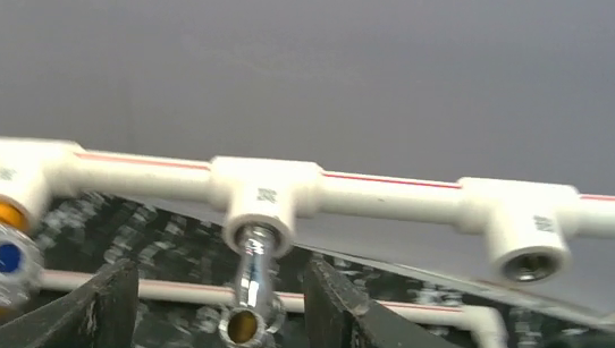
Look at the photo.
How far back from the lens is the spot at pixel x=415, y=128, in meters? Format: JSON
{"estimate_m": 0.657}
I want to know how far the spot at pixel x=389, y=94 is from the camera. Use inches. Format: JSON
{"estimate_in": 25.1}
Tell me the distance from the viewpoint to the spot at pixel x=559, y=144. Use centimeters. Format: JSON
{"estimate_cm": 62.7}
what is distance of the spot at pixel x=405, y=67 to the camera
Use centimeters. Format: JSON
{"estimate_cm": 61.5}
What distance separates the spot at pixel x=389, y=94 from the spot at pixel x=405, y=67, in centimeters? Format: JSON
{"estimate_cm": 3.9}
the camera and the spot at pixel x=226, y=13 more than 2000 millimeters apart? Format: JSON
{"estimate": false}
